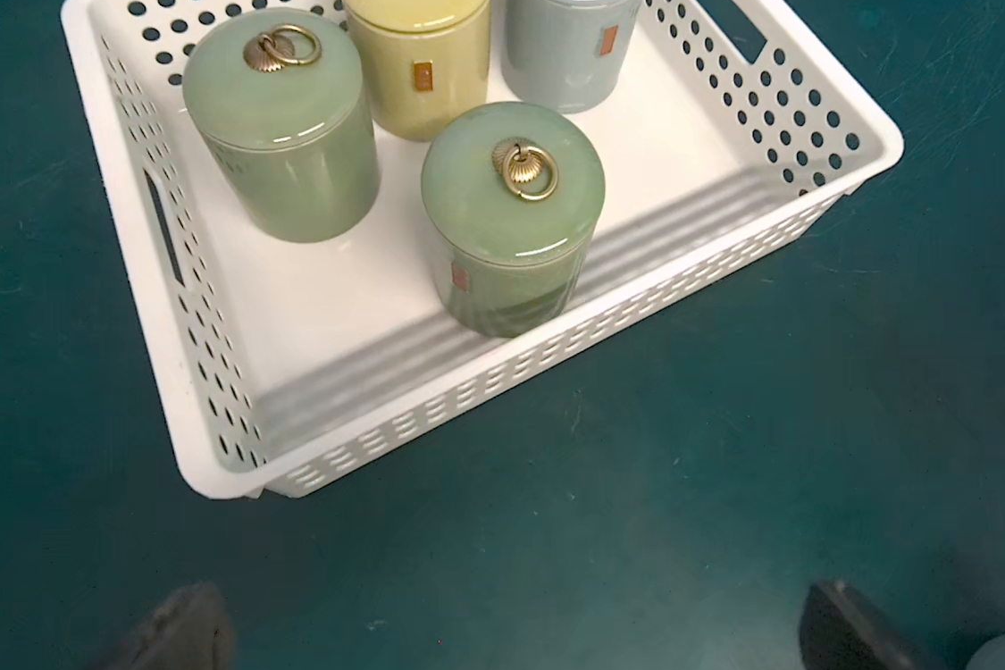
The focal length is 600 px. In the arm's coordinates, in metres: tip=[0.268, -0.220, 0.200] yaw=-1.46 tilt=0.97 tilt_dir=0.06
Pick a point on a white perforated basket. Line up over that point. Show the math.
White perforated basket: pixel (877, 138)
Going straight down, the gripper lands at: (487, 603)
Gap right in the picture ≈ 0.181 m
Gap up in the picture ≈ 0.182 m
Picture right, in the arm's axes = (cos(yaw), sin(yaw)) = (cos(-1.46), sin(-1.46)) = (0.111, -0.994)
Picture up, in the arm's axes = (-sin(yaw), cos(yaw)) = (0.994, 0.111)
Move = gap right × picture right + gap up × picture up = 0.181 × (0.111, -0.994) + 0.182 × (0.994, 0.111) = (0.201, -0.160) m
Target = tip + move = (0.268, -0.220) + (0.201, -0.160) = (0.469, -0.380) m
Length of the move = √(0.201² + (-0.160)²) = 0.257 m
Lined up to begin with (within 0.02 m)? 0.257 ≥ 0.02, so no
